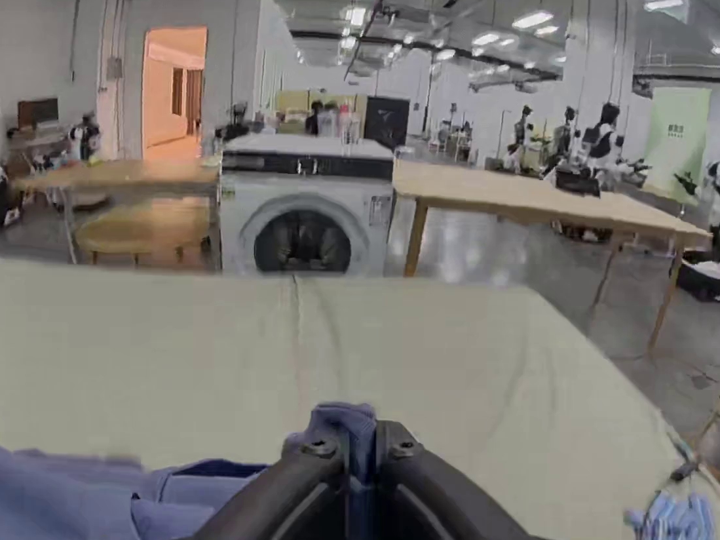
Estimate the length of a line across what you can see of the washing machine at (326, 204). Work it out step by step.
Actual size: about 58.7 cm
Edge pixels: (220, 203), (393, 206)
Apparent size = sqrt((393 - 220)^2 + (206 - 203)^2) = 173 px
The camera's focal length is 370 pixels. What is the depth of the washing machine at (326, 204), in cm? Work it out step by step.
Distance = focal length * actual size / apparent size = 370 * 58.7 / 173 = 125.5 cm
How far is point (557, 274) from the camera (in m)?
2.71
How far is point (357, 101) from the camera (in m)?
7.20
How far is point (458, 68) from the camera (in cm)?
717.7
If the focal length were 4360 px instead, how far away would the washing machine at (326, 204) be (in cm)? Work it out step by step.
Distance = focal length * actual size / apparent size = 4360 * 58.7 / 173 = 1479.4 cm
